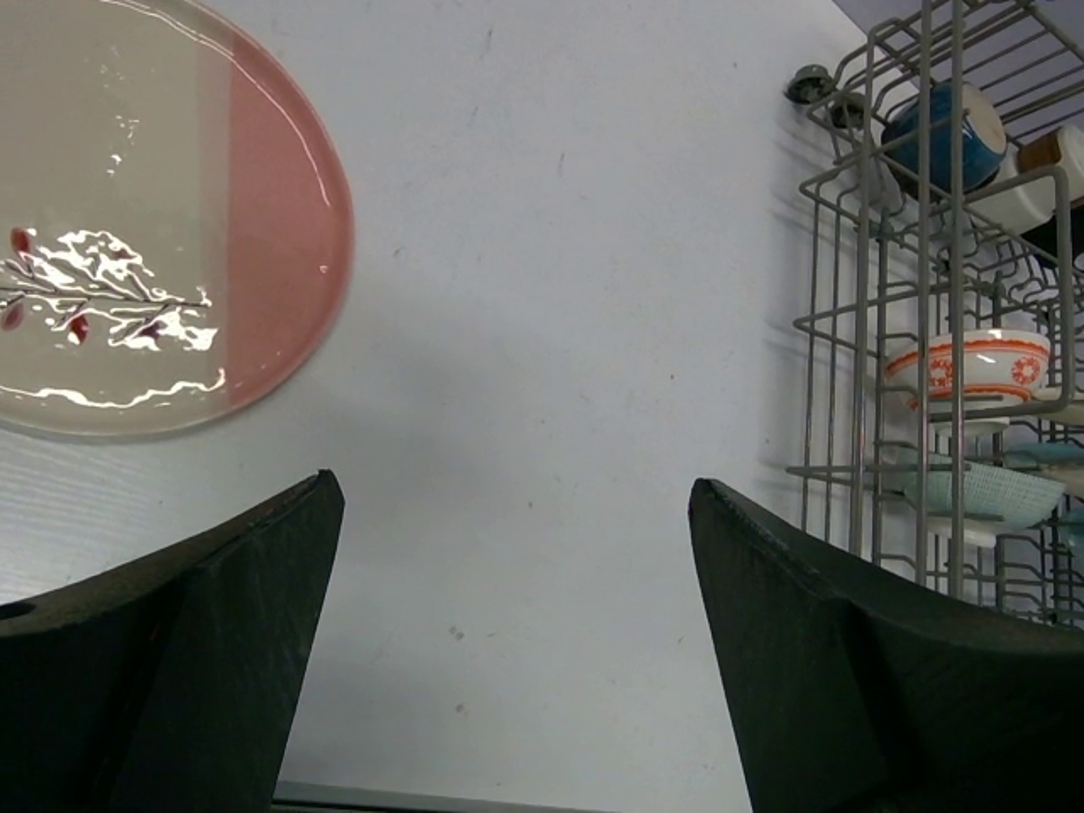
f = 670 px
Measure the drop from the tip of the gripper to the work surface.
About 21.3 centimetres.

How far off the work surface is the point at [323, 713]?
About 0.0 centimetres.

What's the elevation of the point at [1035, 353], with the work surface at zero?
About 12.8 centimetres.

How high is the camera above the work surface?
About 34.5 centimetres.

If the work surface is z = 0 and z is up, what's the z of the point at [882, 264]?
About 2.0 centimetres.

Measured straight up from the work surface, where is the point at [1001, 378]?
About 11.4 centimetres.

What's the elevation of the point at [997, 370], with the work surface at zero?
About 11.3 centimetres.

